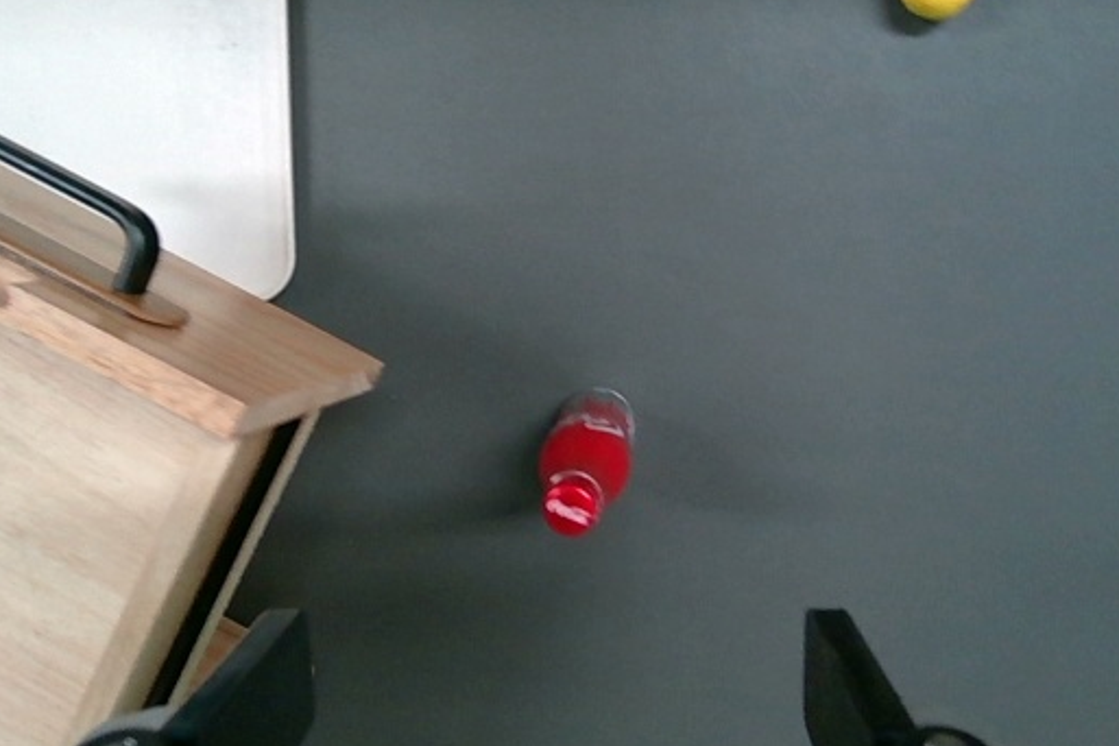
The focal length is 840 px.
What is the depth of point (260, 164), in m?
0.587
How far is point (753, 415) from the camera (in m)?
0.597
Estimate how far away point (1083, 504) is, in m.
0.595
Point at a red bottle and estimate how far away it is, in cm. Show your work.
Position in the image: (583, 463)
Opposite edges: (539, 461), (631, 461)
Apparent size = 631 − 539 = 92 px
Actual size ≈ 5.5 cm
Distance = focal length × actual size / apparent size = 840 × 5.5 / 92 = 50.2 cm
